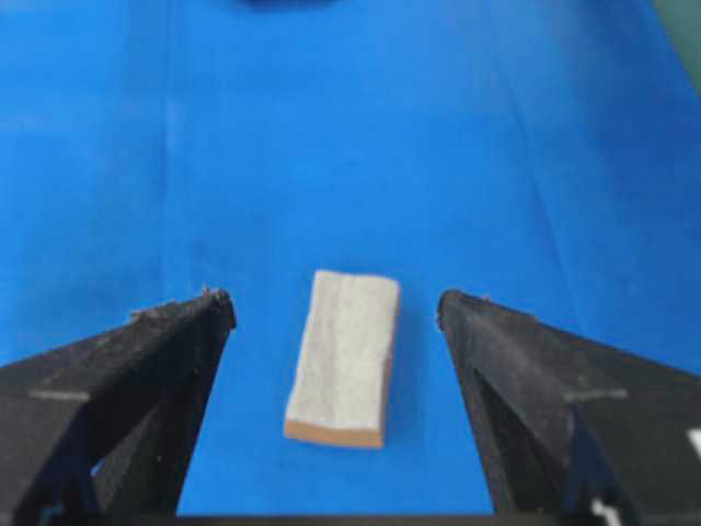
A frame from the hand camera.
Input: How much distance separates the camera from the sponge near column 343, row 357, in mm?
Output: ~427 mm
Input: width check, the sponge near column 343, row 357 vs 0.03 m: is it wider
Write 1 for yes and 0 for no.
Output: 1
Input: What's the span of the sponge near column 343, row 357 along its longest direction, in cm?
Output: ~11 cm
